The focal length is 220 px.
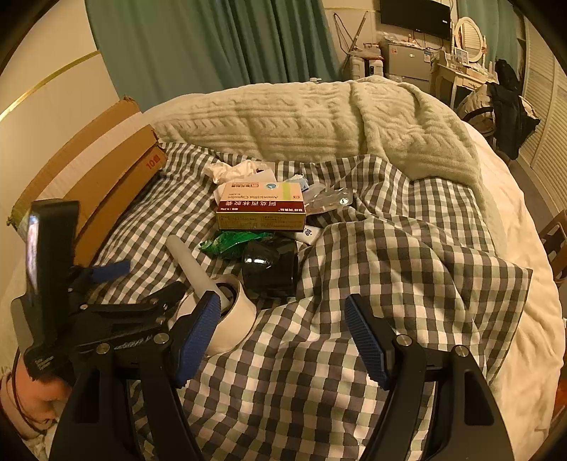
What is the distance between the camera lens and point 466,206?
0.205 meters

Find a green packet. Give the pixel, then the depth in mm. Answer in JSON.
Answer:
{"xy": [230, 244], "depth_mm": 242}

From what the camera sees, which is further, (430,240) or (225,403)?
(430,240)

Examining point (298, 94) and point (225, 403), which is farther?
point (298, 94)

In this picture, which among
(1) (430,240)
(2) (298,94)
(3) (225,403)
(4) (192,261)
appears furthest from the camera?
(2) (298,94)

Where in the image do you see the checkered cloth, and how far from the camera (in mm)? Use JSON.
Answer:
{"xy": [354, 270], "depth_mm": 179}

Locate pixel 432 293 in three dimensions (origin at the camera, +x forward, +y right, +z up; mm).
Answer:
(136, 116, -43)

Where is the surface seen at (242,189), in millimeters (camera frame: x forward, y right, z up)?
(278, -52, 63)

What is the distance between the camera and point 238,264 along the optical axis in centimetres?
25.4

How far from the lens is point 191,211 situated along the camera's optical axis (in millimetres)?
314

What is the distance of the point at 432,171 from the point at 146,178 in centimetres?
45.0

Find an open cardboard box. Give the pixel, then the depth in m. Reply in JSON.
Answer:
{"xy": [106, 170], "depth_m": 0.224}

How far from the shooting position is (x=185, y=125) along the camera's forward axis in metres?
0.383

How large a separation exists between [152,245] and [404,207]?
339 mm

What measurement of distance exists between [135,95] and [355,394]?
1327 millimetres

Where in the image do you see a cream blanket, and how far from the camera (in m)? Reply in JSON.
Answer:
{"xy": [301, 117], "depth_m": 0.324}

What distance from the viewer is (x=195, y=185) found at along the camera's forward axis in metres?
0.346

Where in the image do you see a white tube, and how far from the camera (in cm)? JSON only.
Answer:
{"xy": [189, 262], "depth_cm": 22.8}

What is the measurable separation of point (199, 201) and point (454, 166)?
0.400 metres

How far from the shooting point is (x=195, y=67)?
42.88 inches

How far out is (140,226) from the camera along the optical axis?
0.259m

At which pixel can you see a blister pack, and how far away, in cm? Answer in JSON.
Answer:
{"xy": [330, 198], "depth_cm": 28.5}

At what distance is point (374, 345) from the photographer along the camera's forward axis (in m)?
0.073
